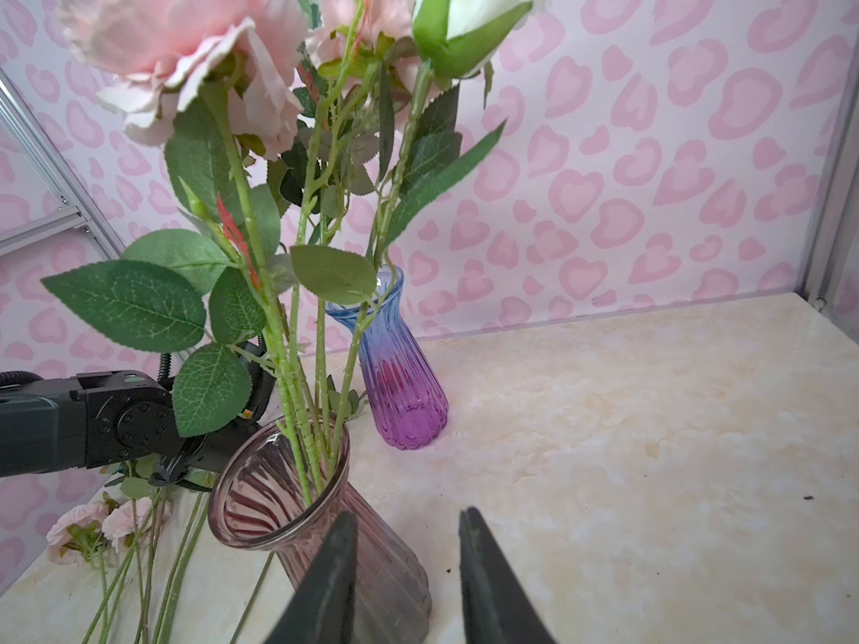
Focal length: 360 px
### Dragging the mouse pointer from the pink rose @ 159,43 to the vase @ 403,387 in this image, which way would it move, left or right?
Right.

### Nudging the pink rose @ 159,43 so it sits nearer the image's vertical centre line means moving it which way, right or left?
Right.

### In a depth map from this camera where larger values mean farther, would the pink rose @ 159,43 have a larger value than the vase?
No.

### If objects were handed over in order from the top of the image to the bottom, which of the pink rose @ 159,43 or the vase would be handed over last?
The vase.

